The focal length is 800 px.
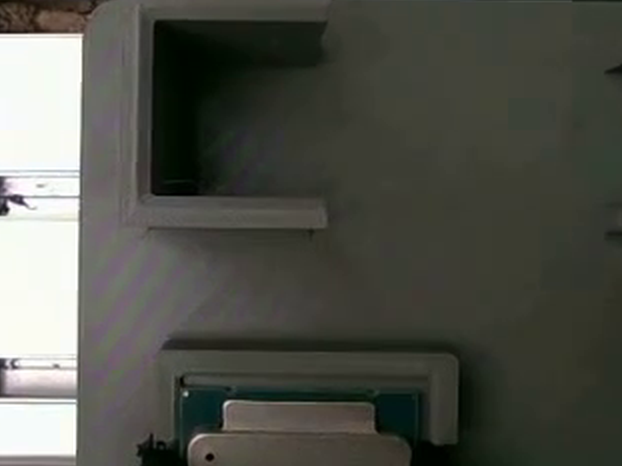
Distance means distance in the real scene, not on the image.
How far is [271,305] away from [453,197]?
0.044 meters

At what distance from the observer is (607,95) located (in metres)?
0.168

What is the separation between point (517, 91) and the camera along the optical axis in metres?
0.168

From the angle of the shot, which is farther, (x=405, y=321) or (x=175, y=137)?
(x=405, y=321)

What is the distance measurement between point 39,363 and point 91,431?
0.020 metres

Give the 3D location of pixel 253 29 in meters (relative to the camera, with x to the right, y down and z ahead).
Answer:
(-0.010, -0.035, 0.134)

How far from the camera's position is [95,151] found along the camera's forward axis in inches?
6.47

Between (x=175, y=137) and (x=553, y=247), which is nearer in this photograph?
(x=175, y=137)

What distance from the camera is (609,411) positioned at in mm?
170

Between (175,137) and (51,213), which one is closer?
(175,137)

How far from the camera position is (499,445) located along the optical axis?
0.169 metres

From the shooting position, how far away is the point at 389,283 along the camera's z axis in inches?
6.57

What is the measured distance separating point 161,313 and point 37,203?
37 millimetres

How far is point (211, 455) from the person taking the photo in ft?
0.494

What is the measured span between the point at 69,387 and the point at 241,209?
0.072 meters

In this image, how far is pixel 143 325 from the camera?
16.4 centimetres

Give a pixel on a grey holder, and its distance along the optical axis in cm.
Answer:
(511, 293), 16.8 cm

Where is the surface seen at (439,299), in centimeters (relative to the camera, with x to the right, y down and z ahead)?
(2.6, 1.4, 16.7)
